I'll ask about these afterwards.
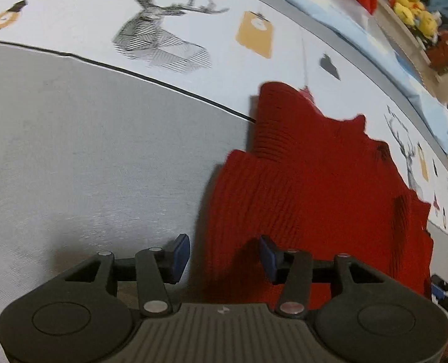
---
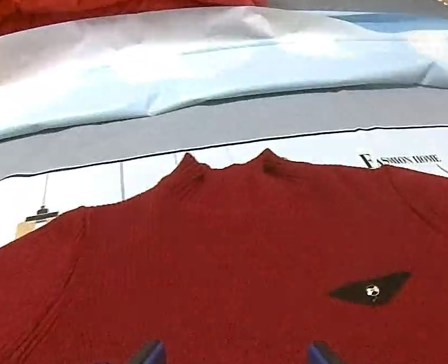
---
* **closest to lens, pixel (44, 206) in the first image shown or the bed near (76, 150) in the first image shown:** Pixel (44, 206) in the first image shown.
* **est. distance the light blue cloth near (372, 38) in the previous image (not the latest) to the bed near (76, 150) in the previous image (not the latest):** 0.876 meters.
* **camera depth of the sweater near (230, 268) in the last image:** 0.362 meters.
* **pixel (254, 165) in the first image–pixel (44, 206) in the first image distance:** 0.183 meters.
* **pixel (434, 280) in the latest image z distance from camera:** 0.350 meters.
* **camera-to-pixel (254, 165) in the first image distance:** 0.198 meters.
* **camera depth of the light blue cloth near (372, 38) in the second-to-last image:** 0.559 meters.
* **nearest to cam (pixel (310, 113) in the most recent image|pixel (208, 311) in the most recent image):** Pixel (208, 311) in the most recent image.
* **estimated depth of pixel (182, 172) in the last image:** 0.438 meters.
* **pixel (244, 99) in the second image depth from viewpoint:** 0.609 meters.
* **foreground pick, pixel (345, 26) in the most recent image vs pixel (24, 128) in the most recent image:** Pixel (24, 128) in the most recent image.
